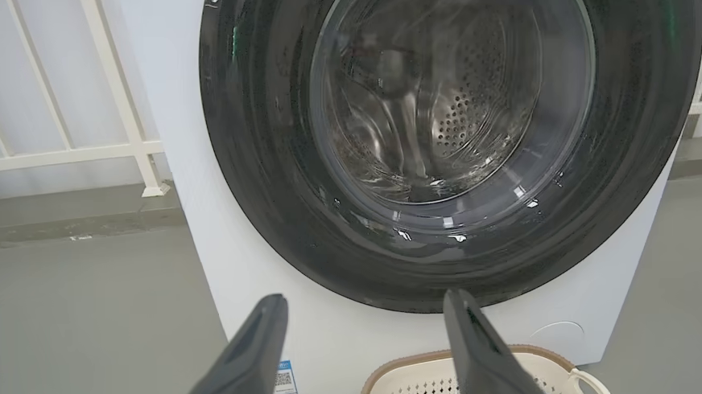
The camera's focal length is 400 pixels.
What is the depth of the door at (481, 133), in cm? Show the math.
Real size ≈ 47.2 cm
Edges: (209, 133), (680, 133)
Apparent size = 680 − 209 = 471 px
Distance = focal length × real size ÷ apparent size = 400 × 47.2 ÷ 471 = 40.1 cm
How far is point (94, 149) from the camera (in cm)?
118.8
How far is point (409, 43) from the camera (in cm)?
41.3
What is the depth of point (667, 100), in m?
0.389
